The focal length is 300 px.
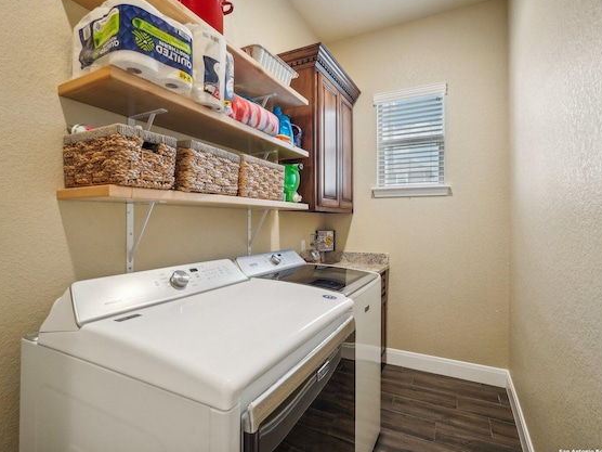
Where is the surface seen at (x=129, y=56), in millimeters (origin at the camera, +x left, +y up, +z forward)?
(472, 465, 840)

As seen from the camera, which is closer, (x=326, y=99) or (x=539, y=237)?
(x=539, y=237)

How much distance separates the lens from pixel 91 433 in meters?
0.76

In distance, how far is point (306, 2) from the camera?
2.43 metres

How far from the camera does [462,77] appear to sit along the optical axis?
2.47m

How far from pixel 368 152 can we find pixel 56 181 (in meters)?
2.36

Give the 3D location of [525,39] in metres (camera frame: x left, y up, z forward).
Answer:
(-1.23, 1.02, 1.64)

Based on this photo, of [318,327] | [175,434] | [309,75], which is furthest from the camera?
[309,75]

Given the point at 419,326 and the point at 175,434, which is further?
the point at 419,326

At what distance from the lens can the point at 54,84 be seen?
1019mm

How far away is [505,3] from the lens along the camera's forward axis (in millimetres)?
2317

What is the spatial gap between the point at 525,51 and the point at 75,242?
2333 mm

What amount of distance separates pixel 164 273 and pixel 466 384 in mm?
2409

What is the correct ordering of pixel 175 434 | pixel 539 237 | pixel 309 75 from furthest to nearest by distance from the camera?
pixel 309 75 → pixel 539 237 → pixel 175 434

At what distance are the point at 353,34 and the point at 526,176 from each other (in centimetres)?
207

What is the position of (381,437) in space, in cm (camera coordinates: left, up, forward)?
(-47, -122, 175)

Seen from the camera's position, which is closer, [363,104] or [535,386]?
[535,386]

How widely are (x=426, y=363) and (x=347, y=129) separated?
2127mm

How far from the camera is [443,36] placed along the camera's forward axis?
2.52 metres

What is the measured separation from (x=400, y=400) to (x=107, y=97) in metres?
2.39

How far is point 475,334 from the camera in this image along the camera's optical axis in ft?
7.94

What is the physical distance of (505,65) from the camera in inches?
91.4

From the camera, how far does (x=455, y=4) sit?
7.92 ft
